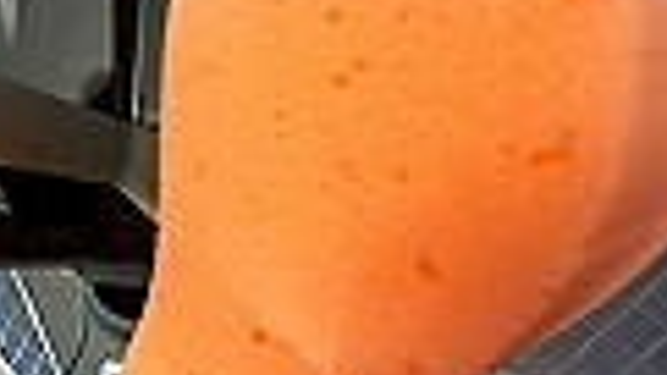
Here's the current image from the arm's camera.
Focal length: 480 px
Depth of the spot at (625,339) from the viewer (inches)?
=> 25.1 in.
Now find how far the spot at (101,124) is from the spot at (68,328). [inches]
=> 13.8 in.
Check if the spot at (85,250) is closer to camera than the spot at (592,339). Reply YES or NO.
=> YES.
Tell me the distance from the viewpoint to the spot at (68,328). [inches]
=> 18.6 in.
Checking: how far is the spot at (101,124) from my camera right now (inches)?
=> 8.5 in.
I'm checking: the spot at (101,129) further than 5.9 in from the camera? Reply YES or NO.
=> YES.
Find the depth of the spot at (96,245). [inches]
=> 9.1 in.
